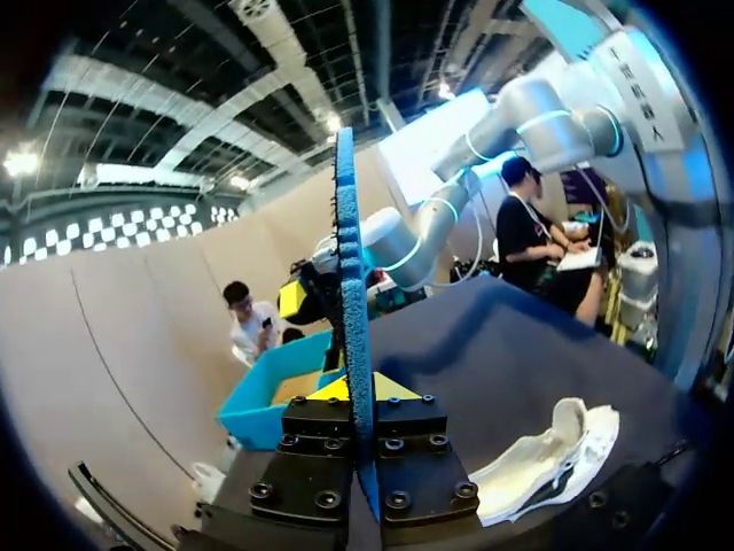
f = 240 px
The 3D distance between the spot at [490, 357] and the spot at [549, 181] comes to 238 cm.
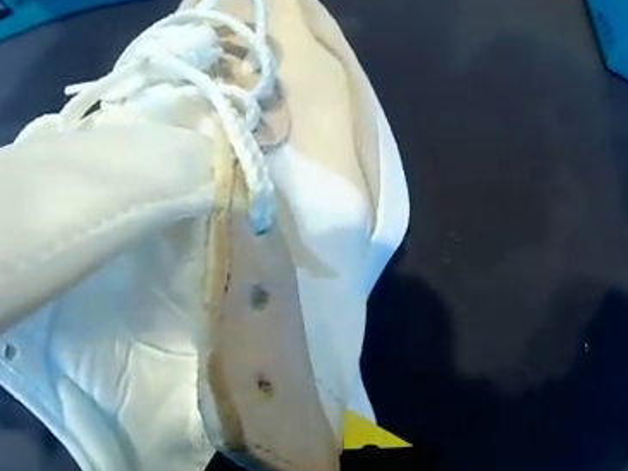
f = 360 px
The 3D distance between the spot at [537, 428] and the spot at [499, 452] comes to 3 cm.
